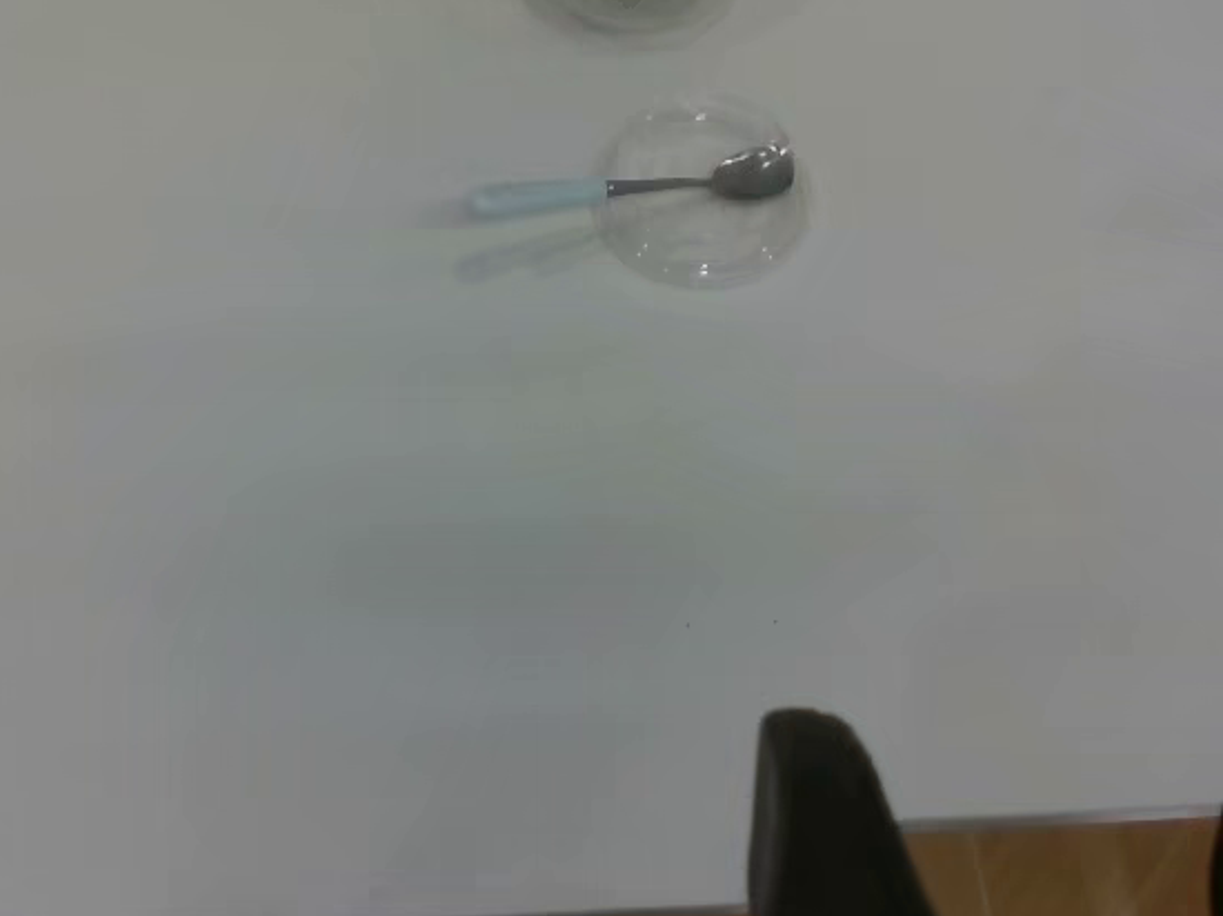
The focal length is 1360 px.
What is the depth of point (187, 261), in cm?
54.9
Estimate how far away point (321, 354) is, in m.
0.531
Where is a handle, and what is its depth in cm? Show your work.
Pixel: (519, 198)
Endpoints: (470, 202), (605, 194)
Apparent size = √((605 - 470)² + (202 - 194)²) = 135 px
Actual size ≈ 5.6 cm
Distance = focal length × actual size / apparent size = 1360 × 5.6 / 135 = 56.4 cm
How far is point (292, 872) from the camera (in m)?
0.449
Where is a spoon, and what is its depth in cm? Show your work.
Pixel: (761, 172)
Endpoints: (476, 215), (795, 166)
Apparent size = √((795 - 476)² + (215 - 166)²) = 323 px
Actual size ≈ 13.2 cm
Distance = focal length × actual size / apparent size = 1360 × 13.2 / 323 = 55.6 cm
